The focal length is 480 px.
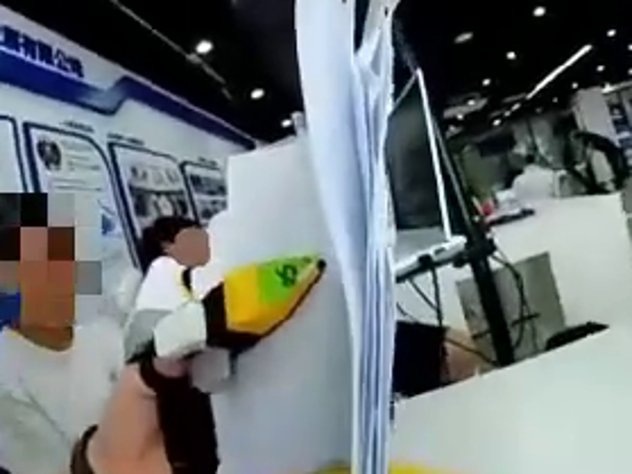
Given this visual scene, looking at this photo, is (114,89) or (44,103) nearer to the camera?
(44,103)

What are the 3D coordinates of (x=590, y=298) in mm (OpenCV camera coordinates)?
(1146, 253, 1764)

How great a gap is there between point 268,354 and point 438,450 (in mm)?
245

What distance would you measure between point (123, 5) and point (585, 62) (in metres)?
4.895

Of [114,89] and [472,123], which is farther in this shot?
[472,123]

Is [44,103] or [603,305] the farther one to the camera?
[44,103]

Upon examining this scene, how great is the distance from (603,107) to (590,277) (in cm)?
405.8

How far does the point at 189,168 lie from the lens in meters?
3.822

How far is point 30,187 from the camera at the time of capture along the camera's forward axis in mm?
1896

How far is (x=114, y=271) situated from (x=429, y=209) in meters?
2.108

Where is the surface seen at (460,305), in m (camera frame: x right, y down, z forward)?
(0.589, 0.278, 1.877)

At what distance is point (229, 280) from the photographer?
21.9 cm

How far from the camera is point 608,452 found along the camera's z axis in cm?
27.2

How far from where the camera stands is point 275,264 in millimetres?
210

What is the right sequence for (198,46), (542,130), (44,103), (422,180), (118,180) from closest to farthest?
(422,180), (44,103), (118,180), (198,46), (542,130)

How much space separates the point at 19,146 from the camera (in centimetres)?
187.3

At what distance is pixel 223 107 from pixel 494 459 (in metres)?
5.099

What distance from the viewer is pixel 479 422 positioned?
1.338 ft

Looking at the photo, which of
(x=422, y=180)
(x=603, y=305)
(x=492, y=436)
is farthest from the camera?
(x=603, y=305)

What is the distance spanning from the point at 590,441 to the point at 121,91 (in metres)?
3.337

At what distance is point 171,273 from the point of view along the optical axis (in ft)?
1.017

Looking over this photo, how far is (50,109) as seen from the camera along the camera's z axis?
7.165 feet

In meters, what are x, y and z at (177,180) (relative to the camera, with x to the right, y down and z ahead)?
(-1.066, -0.436, 3.562)
